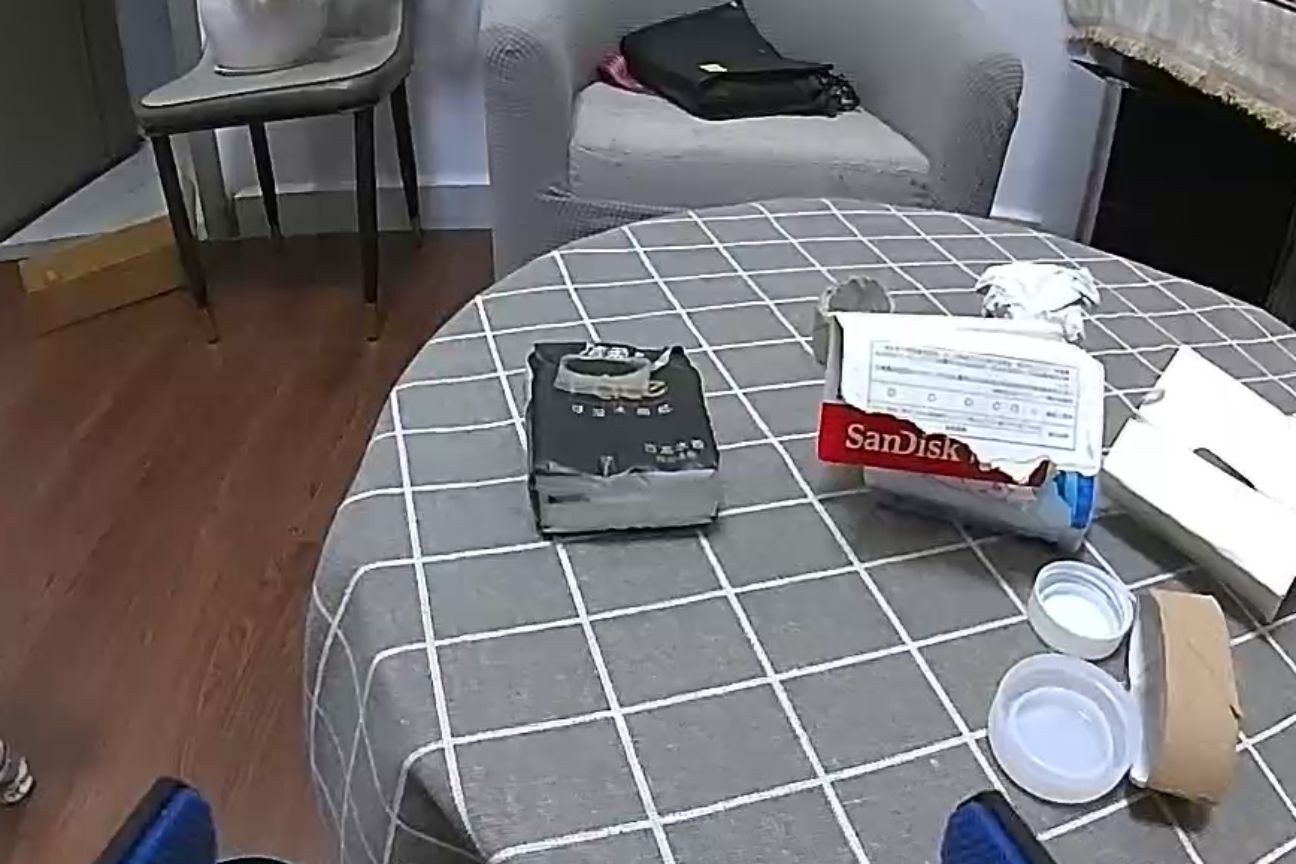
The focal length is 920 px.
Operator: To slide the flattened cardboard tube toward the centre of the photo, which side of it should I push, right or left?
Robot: right
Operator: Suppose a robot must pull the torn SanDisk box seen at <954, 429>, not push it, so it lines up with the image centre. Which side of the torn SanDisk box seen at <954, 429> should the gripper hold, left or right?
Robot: left
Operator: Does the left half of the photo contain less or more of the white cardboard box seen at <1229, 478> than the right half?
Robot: less
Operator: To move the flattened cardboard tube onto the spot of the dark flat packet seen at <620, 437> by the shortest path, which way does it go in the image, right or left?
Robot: left
